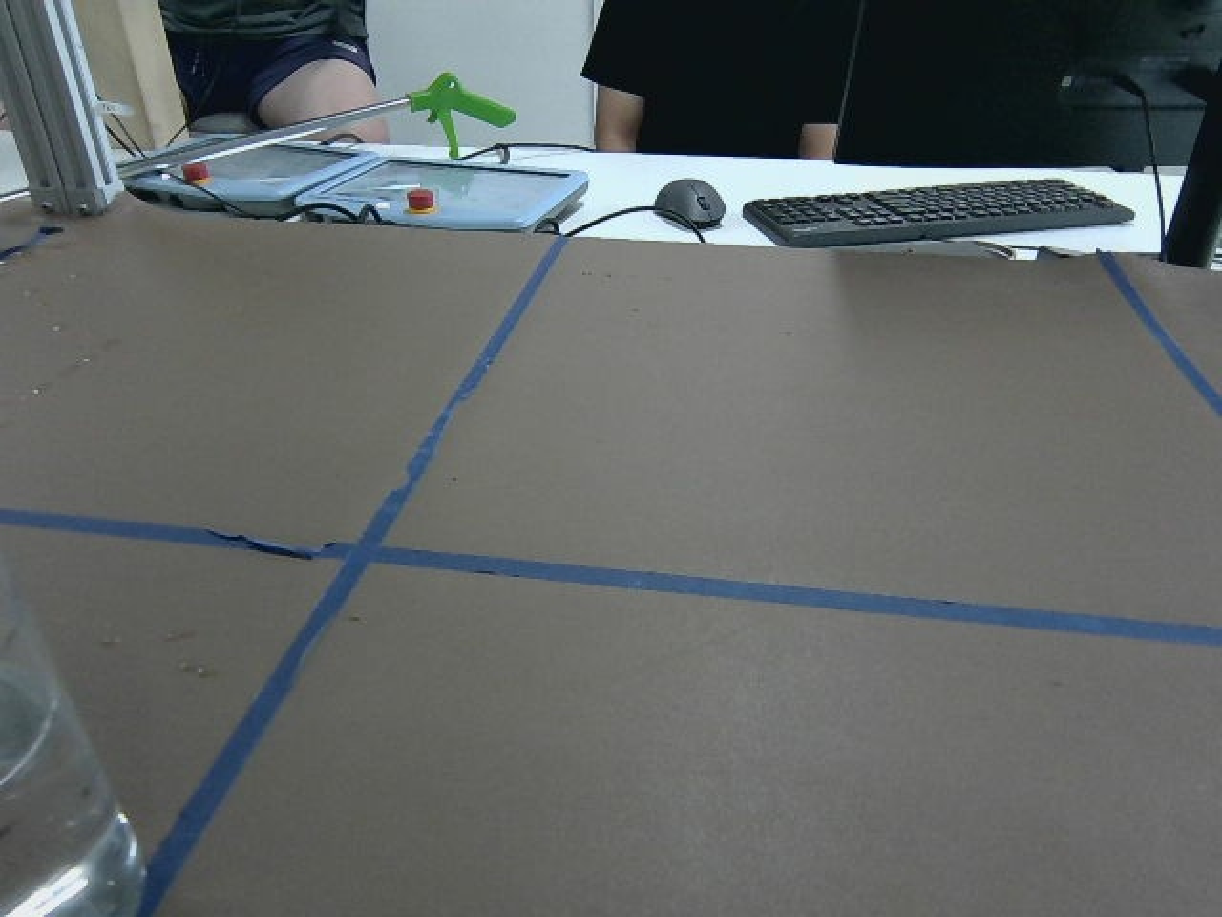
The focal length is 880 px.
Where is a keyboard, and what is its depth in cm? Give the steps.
Location: (936, 213)
Opposite edges: (758, 225), (1110, 200)
Size in pixels = sqrt((1110 - 758)^2 + (225 - 200)^2) = 353 px
Physical size ≈ 43.6 cm
Distance = focal length * physical size / size in pixels = 880 * 43.6 / 353 = 108.7 cm
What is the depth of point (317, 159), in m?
1.17
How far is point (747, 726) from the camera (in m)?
0.29
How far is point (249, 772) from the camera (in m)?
0.27
